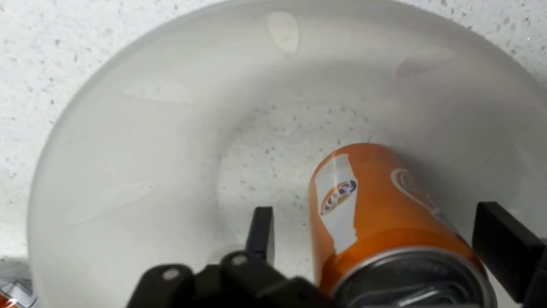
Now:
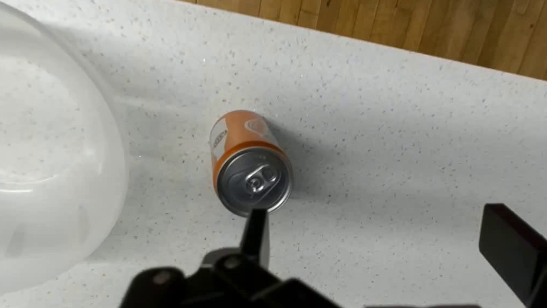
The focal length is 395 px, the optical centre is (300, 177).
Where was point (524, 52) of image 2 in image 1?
out of view
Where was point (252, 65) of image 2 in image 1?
out of view
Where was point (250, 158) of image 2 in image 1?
moved
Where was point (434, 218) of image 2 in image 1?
out of view
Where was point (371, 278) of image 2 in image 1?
out of view
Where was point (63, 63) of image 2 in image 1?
[388, 104]
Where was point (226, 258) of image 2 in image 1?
on the gripper
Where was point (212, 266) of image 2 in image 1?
on the gripper
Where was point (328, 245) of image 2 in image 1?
out of view
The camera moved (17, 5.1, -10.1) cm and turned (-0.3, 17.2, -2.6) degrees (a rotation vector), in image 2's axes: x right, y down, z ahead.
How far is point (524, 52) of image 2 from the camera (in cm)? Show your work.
In image 1: out of view, so can't triangulate
Depth by eye ≈ 134.4 cm
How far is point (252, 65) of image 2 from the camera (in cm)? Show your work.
In image 1: out of view, so can't triangulate
Depth by eye ≈ 34.3 cm
